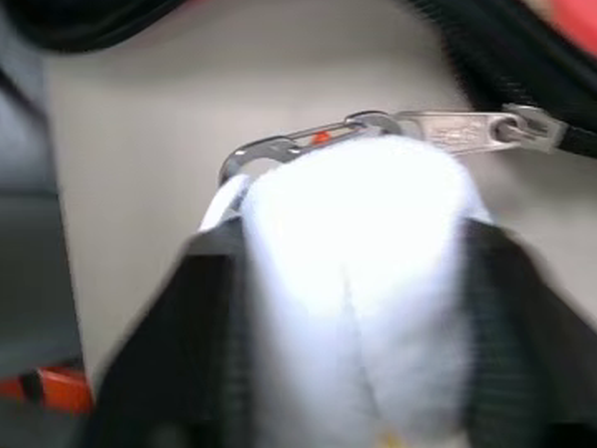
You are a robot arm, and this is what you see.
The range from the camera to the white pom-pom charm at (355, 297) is eight centimetres.
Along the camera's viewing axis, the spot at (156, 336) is seven centimetres out.
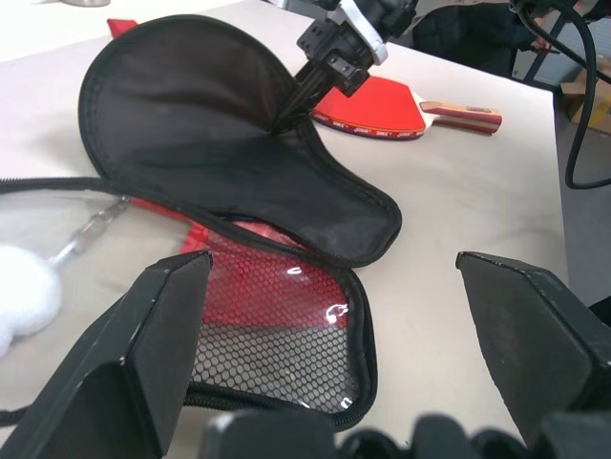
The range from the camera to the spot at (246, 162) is thirty-one centimetres.
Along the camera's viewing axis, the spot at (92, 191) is twenty-six centimetres out.
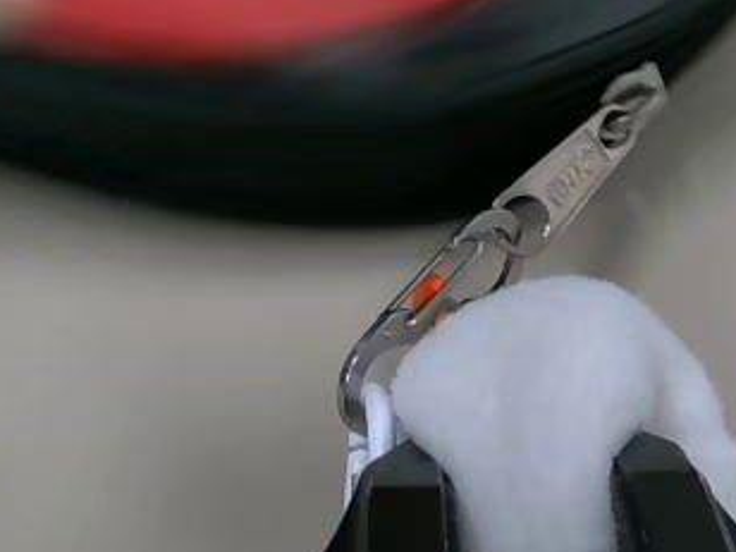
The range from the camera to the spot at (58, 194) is fourteen centimetres.
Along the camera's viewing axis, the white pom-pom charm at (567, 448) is eight centimetres out.
